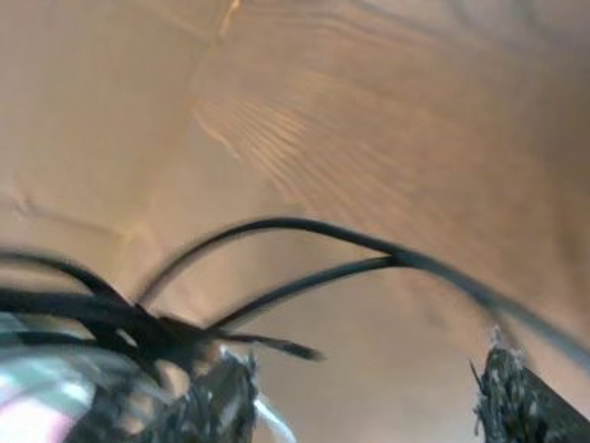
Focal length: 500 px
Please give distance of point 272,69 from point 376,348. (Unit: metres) 0.438
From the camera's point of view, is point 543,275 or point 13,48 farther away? point 13,48
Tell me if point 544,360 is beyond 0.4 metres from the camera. nope
